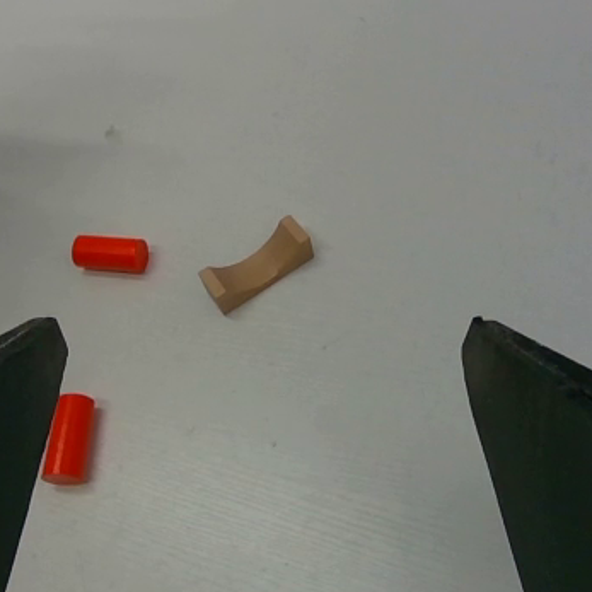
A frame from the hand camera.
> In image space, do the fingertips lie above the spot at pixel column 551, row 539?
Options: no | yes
yes
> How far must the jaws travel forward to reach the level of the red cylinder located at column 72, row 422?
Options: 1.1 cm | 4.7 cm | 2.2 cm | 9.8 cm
9.8 cm
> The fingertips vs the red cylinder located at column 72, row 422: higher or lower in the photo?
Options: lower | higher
higher
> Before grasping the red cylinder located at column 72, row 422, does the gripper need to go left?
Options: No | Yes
Yes
